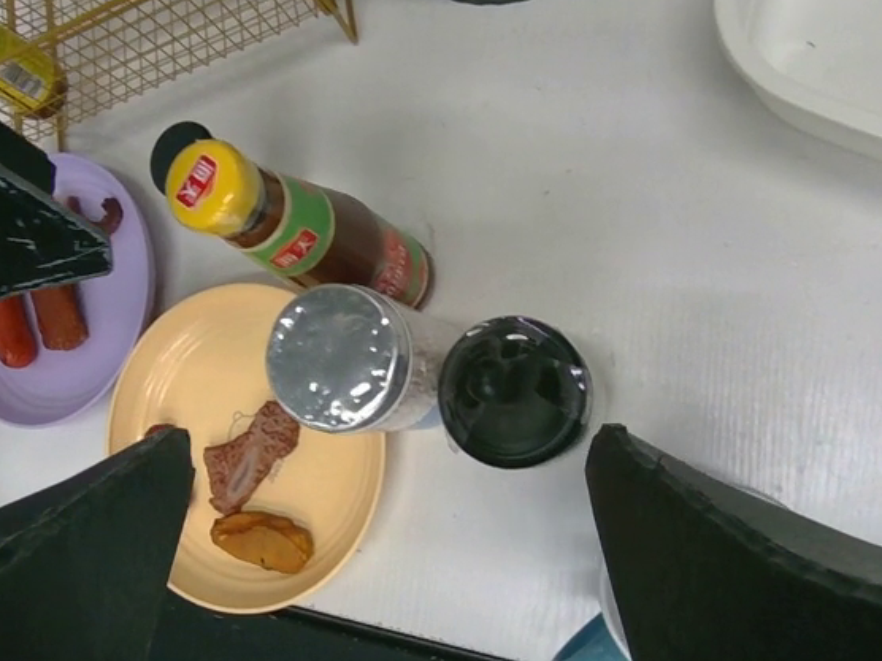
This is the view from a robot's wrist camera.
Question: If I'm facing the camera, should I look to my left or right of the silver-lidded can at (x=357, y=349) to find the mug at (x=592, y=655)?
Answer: left

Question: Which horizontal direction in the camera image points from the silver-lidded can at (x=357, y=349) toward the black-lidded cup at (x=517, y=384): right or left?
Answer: right

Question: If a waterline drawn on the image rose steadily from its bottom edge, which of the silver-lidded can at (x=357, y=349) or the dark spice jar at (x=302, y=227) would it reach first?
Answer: the silver-lidded can

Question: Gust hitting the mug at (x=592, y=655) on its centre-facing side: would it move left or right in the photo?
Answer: right

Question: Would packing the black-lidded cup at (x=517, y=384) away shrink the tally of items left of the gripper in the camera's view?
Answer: no

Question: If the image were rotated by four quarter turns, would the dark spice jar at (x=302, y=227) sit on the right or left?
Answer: left

